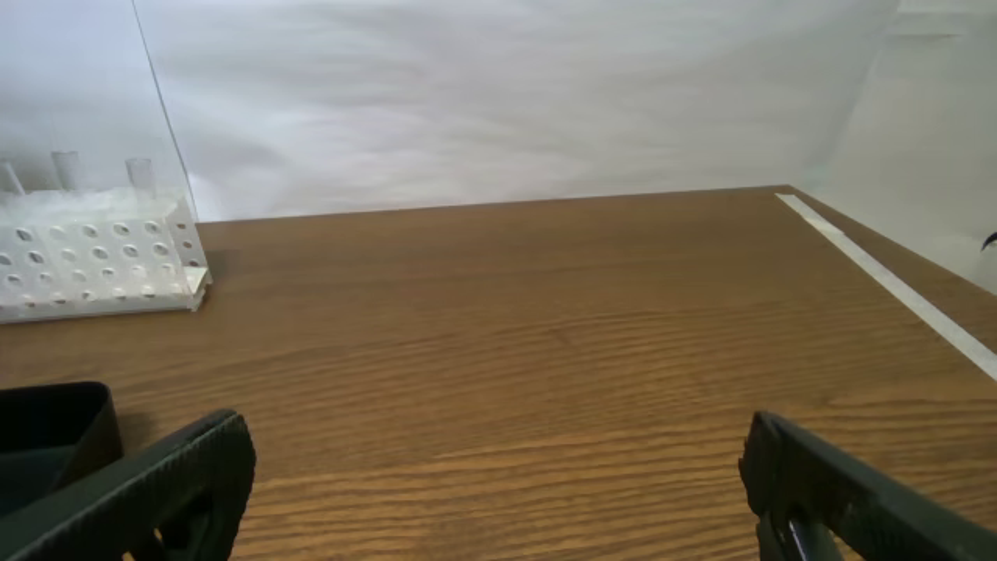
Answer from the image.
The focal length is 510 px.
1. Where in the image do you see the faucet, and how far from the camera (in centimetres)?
I don't see the faucet anywhere in the frame.
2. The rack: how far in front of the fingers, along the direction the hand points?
The rack: 25.8 cm.
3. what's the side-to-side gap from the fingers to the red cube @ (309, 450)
This image doesn't seem to have a red cube in it.
